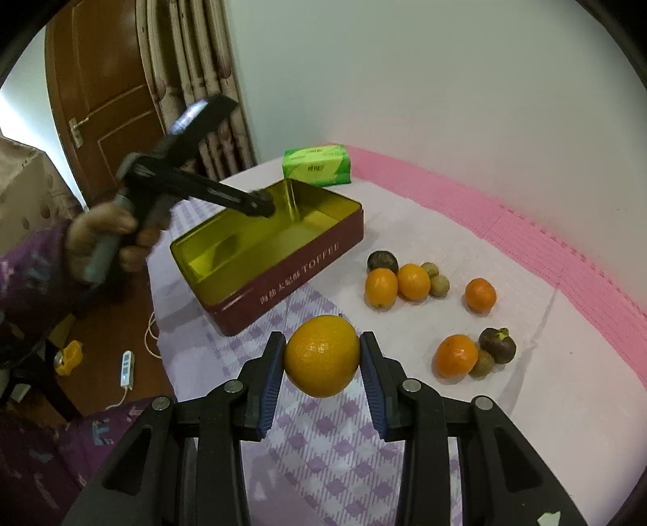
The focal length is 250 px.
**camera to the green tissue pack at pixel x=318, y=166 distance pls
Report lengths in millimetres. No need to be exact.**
454mm

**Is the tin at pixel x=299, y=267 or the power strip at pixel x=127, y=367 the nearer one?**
the tin

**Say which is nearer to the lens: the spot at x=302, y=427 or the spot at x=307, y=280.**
the spot at x=302, y=427

